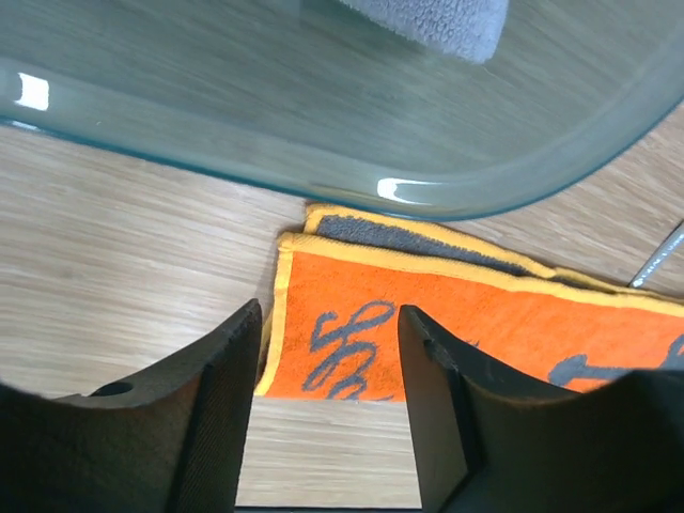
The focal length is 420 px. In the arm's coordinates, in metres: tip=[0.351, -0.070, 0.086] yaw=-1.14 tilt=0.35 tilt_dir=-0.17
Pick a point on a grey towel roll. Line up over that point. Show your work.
Grey towel roll: at (464, 29)
Going straight down, the gripper lands at: (304, 214)
Error right in the picture ≈ 0.041 m
Error up in the picture ≈ 0.087 m
Picture right, in the arm's axes = (cos(yaw), sin(yaw)) = (cos(-1.14), sin(-1.14)) = (0.418, -0.909)
Picture up, in the arm's axes = (-sin(yaw), cos(yaw)) = (0.909, 0.418)
Move = error right · picture right + error up · picture up = 0.041 · (0.418, -0.909) + 0.087 · (0.909, 0.418) = (0.096, -0.001) m
Target = tip + move = (0.351, -0.070) + (0.096, -0.001) = (0.447, -0.071) m
Distance to move = √(0.096² + (-0.001)²) = 0.096 m
Lined up already (within 0.02 m)? 0.096 ≥ 0.02, so no
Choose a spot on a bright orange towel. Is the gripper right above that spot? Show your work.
Bright orange towel: at (573, 337)
Going straight down, the gripper lands at: (304, 214)
Error right in the picture ≈ 0.192 m
Error up in the picture ≈ -0.118 m
Picture right, in the arm's axes = (cos(yaw), sin(yaw)) = (cos(-1.14), sin(-1.14)) = (0.418, -0.909)
Picture up, in the arm's axes = (-sin(yaw), cos(yaw)) = (0.909, 0.418)
Move = error right · picture right + error up · picture up = 0.192 · (0.418, -0.909) + (-0.118) · (0.909, 0.418) = (-0.027, -0.224) m
Target = tip + move = (0.351, -0.070) + (-0.027, -0.224) = (0.324, -0.294) m
Distance to move = √((-0.027)² + (-0.224)²) = 0.226 m
Lined up (within 0.02 m)? 0.226 ≥ 0.02, so no
